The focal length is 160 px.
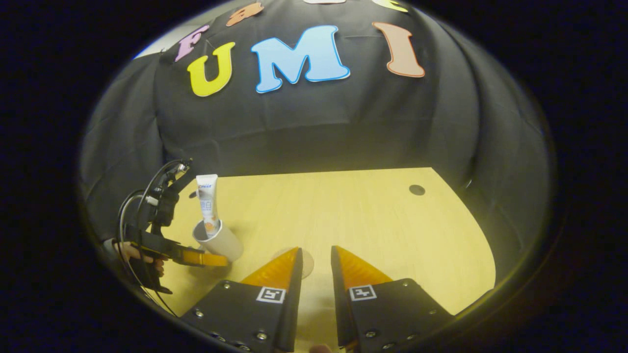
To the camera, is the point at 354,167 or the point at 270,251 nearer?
the point at 270,251

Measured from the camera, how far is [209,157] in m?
0.670

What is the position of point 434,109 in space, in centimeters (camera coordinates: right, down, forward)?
(44.2, -30.2, 39.2)

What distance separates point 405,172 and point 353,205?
27.1 centimetres

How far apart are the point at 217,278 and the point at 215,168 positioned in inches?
25.59

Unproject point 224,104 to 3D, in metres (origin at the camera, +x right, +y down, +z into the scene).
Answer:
(-0.386, -0.377, 0.526)

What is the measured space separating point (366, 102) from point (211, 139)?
0.692m

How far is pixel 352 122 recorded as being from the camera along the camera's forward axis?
487 millimetres

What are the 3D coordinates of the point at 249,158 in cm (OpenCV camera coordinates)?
(-28.8, -11.7, 65.3)

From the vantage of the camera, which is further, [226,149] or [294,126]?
[226,149]

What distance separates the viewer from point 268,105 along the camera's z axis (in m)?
0.516

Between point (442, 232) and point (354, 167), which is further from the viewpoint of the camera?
point (354, 167)

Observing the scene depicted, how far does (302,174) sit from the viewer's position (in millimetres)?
588

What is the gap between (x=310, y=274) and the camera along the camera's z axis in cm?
24.3

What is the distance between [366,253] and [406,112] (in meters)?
0.510

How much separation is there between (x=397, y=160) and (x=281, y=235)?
0.501 metres

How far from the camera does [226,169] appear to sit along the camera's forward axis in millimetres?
703

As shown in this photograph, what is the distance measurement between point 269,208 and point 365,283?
383 mm

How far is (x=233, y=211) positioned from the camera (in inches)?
16.85

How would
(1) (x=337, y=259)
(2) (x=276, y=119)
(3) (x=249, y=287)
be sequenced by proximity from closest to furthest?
(3) (x=249, y=287), (1) (x=337, y=259), (2) (x=276, y=119)

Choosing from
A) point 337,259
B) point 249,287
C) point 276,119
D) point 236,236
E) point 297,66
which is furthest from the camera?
point 276,119

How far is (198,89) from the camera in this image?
18.71 inches

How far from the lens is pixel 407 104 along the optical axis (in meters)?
0.410
